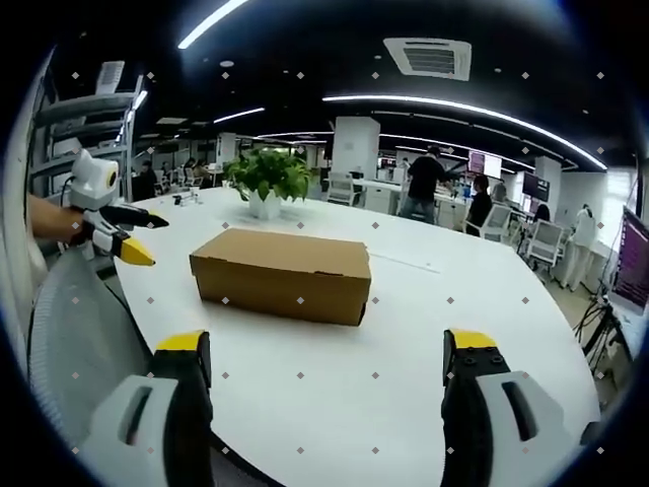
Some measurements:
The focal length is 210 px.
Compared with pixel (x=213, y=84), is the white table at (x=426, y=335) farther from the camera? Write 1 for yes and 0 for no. 0
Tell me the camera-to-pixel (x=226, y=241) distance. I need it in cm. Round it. 38 cm
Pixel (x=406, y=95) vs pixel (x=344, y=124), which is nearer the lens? Pixel (x=406, y=95)
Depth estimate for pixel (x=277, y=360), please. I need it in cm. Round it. 25 cm
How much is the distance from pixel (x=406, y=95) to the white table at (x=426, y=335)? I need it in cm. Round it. 410 cm
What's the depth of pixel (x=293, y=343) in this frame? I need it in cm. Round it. 28 cm
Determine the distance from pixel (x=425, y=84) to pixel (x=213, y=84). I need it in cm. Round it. 379 cm
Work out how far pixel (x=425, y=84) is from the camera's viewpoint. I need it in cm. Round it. 239 cm
